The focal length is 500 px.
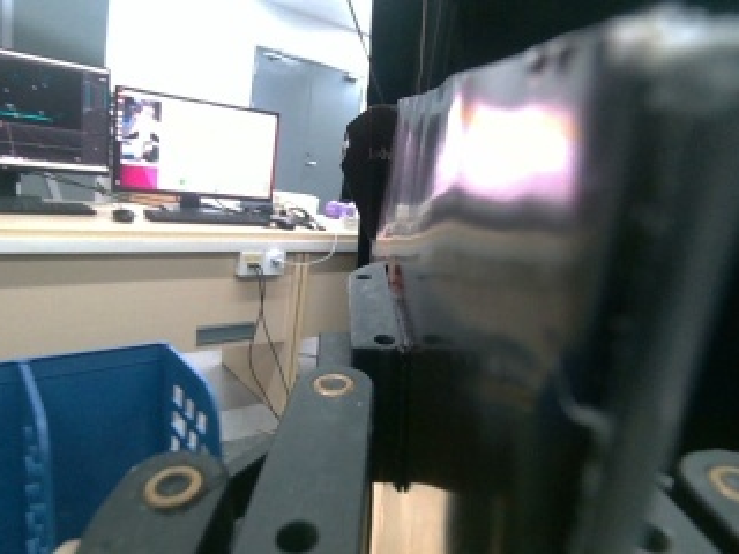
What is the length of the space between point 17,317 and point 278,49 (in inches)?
174.15

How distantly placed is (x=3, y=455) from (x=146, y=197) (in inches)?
69.95

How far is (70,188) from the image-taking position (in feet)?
6.26

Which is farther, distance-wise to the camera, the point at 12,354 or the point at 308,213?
the point at 308,213

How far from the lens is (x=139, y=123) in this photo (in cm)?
173.6

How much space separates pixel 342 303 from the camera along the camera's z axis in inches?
79.67

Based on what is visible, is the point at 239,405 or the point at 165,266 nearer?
the point at 165,266

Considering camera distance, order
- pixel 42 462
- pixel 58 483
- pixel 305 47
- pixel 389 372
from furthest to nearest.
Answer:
1. pixel 305 47
2. pixel 58 483
3. pixel 42 462
4. pixel 389 372

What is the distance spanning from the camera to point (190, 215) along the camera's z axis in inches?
71.27

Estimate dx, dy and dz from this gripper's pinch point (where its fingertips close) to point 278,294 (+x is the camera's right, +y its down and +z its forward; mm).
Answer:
(-339, 56, 1705)

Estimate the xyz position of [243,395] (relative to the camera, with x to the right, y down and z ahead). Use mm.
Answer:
(-536, 506, 2110)

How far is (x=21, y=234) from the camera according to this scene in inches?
49.94

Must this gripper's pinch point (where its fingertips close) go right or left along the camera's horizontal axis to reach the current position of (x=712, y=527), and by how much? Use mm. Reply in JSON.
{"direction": "right", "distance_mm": 32}

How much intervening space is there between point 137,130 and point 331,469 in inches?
76.58

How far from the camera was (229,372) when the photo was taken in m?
2.28

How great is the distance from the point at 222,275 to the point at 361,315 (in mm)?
1639

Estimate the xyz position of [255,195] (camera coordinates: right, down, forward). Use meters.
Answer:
(-0.470, -0.336, 2.041)

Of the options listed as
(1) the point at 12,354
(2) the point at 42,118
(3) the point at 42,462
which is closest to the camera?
(3) the point at 42,462

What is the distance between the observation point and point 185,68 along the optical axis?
446.5 centimetres

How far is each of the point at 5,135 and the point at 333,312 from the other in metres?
1.26

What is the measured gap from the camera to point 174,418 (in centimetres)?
32.4

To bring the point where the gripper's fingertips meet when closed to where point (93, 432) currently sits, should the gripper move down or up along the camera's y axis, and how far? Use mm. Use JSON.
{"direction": "down", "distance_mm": 93}

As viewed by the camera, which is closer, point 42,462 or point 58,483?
point 42,462

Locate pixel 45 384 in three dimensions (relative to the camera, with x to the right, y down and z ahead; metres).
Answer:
(-0.193, 0.064, 0.289)

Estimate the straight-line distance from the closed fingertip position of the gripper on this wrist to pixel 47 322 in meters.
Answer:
1.55

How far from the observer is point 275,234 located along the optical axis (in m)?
1.78

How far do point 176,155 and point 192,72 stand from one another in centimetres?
316.1
